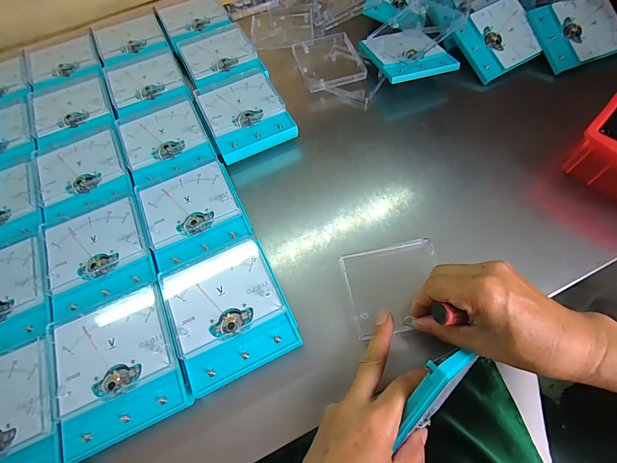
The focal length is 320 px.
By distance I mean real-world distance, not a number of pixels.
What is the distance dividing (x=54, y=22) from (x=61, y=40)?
4.2 cm

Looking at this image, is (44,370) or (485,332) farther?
(44,370)

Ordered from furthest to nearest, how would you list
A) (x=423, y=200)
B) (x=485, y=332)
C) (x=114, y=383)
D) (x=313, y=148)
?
(x=313, y=148) > (x=423, y=200) > (x=114, y=383) > (x=485, y=332)

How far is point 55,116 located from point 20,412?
35.1 cm

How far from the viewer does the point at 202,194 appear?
350 mm

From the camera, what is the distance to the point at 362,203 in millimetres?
370

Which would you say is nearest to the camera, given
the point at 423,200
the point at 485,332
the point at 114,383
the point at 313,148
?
the point at 485,332

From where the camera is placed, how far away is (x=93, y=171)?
0.375m

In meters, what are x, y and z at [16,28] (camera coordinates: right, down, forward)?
(-0.443, -0.309, 0.487)

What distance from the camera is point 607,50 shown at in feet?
1.411

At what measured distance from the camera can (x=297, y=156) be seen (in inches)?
16.55

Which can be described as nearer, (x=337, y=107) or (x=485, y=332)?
(x=485, y=332)

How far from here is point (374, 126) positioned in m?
0.426

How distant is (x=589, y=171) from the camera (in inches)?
13.65

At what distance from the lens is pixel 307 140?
0.429 m

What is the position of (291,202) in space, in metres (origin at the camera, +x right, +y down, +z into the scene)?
(-0.020, -0.034, 0.379)

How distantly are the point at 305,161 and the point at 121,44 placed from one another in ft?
1.119

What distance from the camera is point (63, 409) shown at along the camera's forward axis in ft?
0.851

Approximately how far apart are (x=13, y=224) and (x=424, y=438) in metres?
0.461

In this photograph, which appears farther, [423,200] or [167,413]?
[423,200]

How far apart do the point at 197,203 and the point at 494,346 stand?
300 millimetres

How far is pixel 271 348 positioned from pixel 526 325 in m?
0.193

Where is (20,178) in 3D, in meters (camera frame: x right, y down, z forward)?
(-0.336, -0.063, 0.375)
